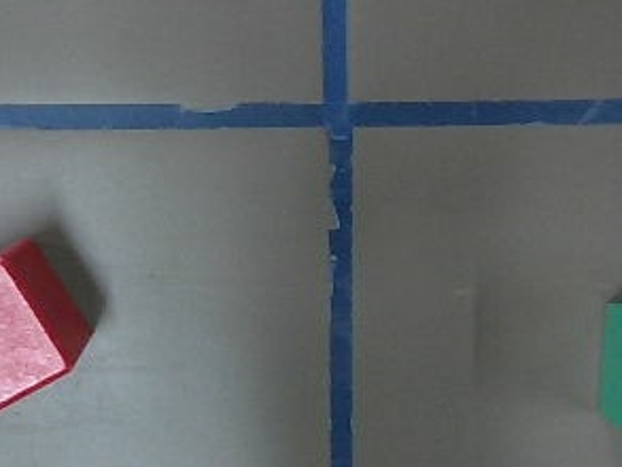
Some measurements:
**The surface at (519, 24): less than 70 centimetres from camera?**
Yes

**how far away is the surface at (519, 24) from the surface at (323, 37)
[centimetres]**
About 7.8 centimetres

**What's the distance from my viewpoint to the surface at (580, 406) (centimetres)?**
About 42.9 centimetres

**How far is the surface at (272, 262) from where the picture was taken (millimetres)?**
About 410 millimetres

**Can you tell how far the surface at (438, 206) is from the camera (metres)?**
About 0.412 metres

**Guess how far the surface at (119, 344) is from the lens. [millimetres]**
About 410 millimetres

